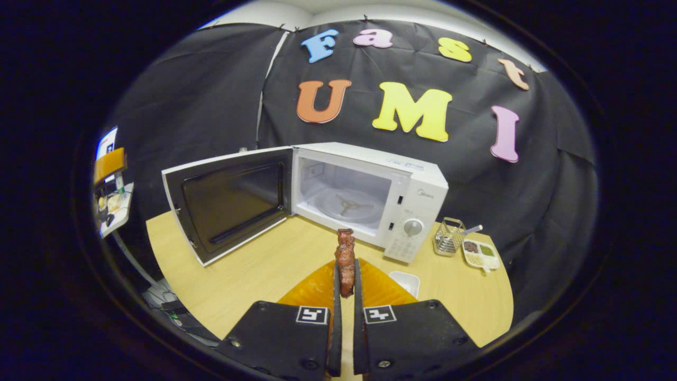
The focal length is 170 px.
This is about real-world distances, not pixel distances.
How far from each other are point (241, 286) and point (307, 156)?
40.4 centimetres

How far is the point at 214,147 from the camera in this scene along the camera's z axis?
0.79 m

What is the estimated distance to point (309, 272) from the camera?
330mm

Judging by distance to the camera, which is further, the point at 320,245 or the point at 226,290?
the point at 320,245

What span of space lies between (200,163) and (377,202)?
579 mm

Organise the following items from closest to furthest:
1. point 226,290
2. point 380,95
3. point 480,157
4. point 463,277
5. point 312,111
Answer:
point 226,290 < point 463,277 < point 480,157 < point 380,95 < point 312,111

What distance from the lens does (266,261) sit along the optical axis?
0.34 meters

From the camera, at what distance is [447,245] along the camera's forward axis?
0.41 meters

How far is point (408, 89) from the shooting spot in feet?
1.99

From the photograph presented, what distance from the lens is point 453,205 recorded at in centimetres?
67.7

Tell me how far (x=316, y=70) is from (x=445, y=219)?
1.02m

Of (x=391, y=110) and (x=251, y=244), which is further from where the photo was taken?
(x=391, y=110)

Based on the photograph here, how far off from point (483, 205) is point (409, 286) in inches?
25.98

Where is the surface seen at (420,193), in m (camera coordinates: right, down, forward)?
(0.163, 0.000, 0.315)

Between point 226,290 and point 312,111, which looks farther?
point 312,111

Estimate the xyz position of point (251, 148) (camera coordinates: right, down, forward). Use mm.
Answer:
(-511, -294, 844)

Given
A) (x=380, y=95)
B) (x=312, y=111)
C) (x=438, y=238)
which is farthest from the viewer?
(x=312, y=111)

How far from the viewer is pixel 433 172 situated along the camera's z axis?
1.283 ft

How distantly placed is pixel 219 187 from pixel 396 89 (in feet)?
2.71

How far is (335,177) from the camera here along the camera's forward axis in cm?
73.1

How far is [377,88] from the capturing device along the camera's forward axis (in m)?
0.66

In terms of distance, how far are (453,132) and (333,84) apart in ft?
2.11

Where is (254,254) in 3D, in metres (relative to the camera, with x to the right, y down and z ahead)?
(-0.208, 0.169, 0.348)
